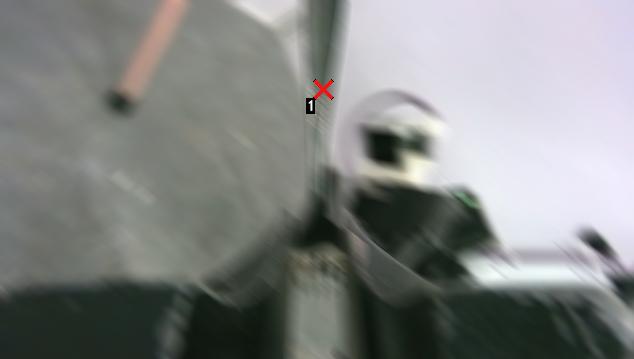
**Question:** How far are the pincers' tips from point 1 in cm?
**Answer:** 6.0 cm

